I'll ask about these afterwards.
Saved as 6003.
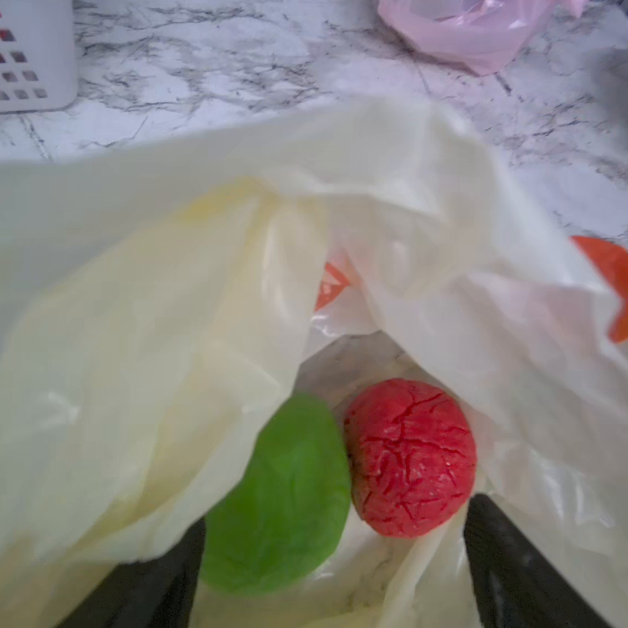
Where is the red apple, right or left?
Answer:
right
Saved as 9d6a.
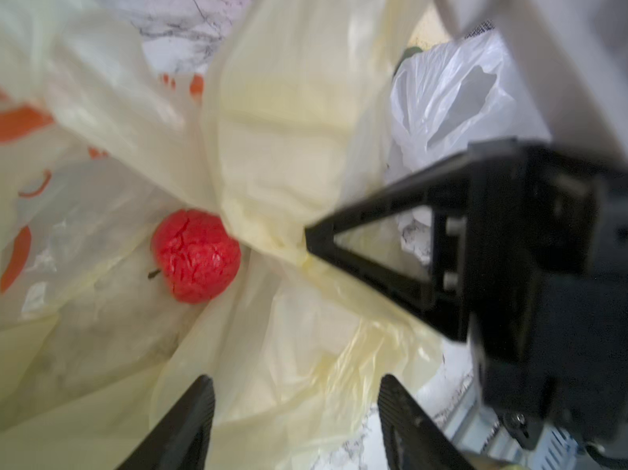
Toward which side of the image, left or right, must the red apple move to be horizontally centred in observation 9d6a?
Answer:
right
